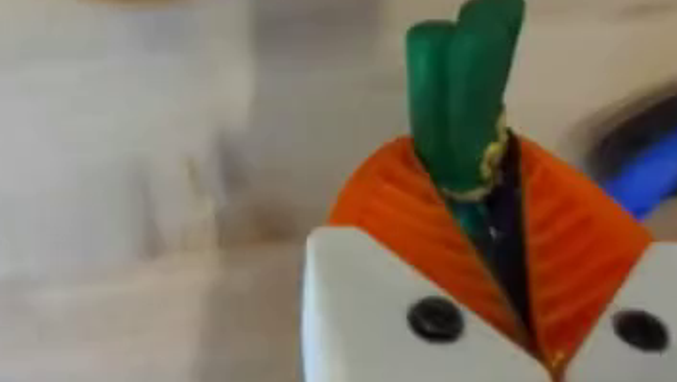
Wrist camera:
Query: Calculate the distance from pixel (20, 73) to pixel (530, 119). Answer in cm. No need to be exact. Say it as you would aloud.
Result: twenty-eight centimetres
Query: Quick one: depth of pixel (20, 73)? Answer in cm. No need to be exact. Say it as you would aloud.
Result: thirty-four centimetres
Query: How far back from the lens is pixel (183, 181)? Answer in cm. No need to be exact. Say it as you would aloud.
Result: thirty-six centimetres
